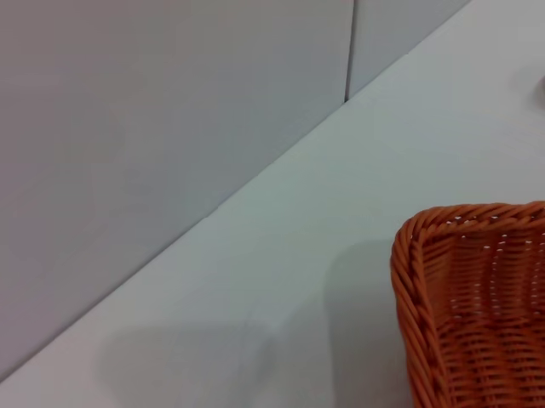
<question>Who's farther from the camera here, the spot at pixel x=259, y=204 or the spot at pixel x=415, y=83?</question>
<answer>The spot at pixel x=415, y=83 is more distant.</answer>
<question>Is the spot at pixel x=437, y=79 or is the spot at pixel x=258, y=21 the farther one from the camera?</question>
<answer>the spot at pixel x=437, y=79</answer>
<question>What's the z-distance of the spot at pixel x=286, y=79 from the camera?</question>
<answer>About 0.365 m.</answer>
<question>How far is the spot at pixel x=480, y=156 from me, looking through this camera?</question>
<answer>0.430 m.</answer>
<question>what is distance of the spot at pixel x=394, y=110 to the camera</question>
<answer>About 0.463 m from the camera.</answer>
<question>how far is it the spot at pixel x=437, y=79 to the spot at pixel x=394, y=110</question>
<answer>~0.055 m</answer>
